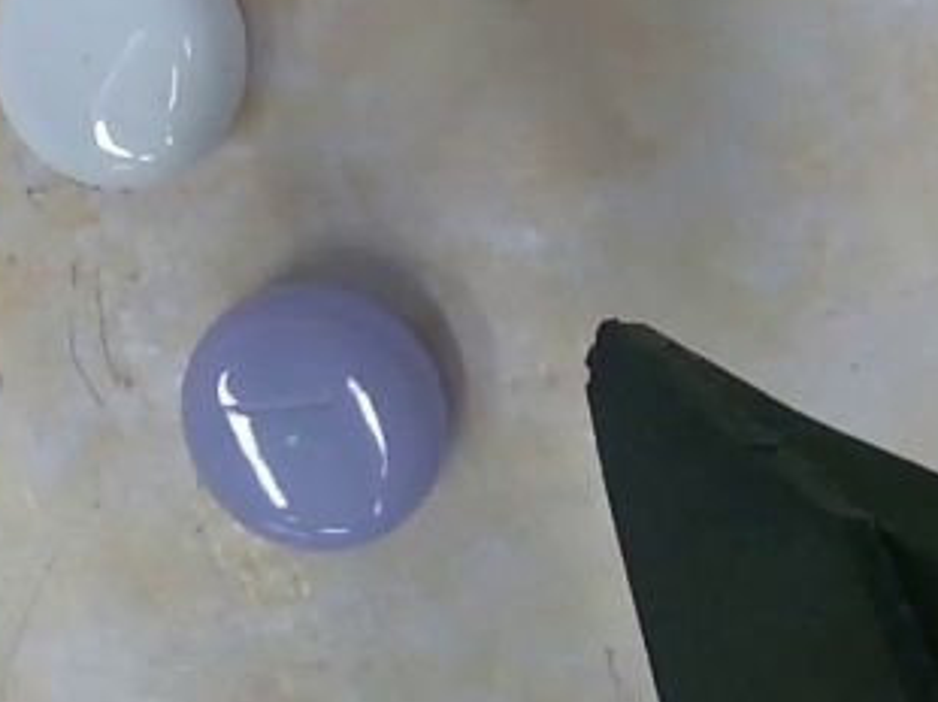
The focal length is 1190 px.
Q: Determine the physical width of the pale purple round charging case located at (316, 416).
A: That'd be about 1.9 in.
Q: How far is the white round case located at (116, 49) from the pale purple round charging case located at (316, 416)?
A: About 2.9 in, straight-line.
